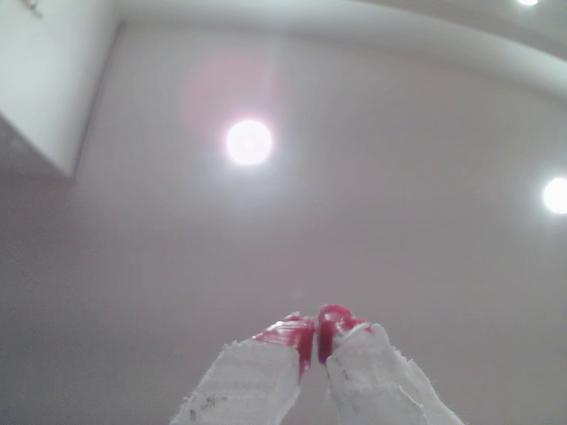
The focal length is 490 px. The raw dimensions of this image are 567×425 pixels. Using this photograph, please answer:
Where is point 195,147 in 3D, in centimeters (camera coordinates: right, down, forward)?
(-17.2, -12.9, 94.4)

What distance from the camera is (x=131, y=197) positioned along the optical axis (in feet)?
3.02

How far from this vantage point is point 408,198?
929 mm

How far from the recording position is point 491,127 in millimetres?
971

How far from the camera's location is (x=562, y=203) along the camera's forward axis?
3.081 ft

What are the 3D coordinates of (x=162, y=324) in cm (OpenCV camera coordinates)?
(-22.6, 20.9, 86.8)

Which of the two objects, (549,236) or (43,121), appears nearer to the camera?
(43,121)

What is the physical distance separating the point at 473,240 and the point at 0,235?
39.21 inches

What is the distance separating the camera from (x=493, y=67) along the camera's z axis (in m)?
0.98

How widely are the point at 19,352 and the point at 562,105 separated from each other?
4.535ft

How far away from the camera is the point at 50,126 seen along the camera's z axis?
812 millimetres

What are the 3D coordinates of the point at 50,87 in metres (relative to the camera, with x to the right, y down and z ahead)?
(-0.431, -0.237, 0.784)

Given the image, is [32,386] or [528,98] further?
[528,98]

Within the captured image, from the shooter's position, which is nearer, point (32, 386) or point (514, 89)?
point (32, 386)

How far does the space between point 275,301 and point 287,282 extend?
41 millimetres

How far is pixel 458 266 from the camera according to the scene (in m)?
0.90

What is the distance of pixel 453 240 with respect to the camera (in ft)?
2.99

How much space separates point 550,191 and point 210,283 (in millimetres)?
762

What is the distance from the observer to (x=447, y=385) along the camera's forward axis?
2.781 ft

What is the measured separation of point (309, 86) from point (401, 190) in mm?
284

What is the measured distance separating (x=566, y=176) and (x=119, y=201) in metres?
0.99
